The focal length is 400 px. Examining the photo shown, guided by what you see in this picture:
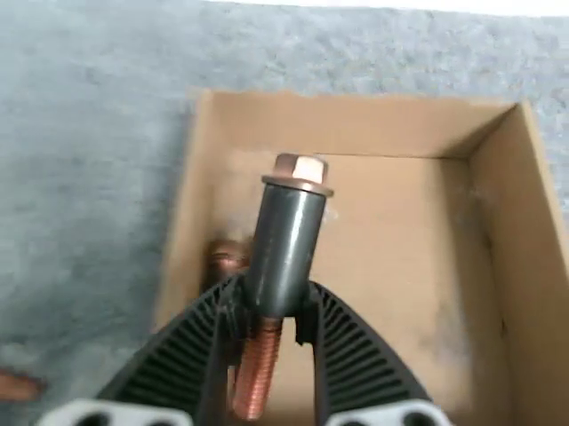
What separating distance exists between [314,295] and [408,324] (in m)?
0.11

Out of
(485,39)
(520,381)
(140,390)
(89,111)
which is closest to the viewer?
(140,390)

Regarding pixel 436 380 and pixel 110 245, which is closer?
pixel 436 380

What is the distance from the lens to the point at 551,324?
0.17 meters

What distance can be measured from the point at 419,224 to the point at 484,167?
5.0cm

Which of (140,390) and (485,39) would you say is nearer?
(140,390)

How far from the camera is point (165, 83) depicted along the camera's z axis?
27.0 cm

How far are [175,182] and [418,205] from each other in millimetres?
142

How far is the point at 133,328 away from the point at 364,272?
120 mm

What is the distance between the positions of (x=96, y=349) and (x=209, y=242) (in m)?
0.07

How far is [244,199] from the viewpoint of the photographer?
0.23m

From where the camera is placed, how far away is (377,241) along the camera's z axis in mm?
220

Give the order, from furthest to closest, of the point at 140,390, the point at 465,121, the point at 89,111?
the point at 89,111, the point at 465,121, the point at 140,390

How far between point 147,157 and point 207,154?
64 mm

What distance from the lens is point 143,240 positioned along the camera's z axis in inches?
8.62

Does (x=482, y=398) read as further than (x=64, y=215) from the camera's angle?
No

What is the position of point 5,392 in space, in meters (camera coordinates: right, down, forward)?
(-0.130, 0.080, 0.177)

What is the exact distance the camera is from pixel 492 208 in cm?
21.8

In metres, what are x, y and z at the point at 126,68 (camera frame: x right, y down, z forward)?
(-0.115, -0.099, 0.275)

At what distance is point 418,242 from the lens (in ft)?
0.72

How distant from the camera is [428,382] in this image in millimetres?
189

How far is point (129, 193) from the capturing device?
0.23 metres

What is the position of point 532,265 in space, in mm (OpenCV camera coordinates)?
(108, 24, 183)
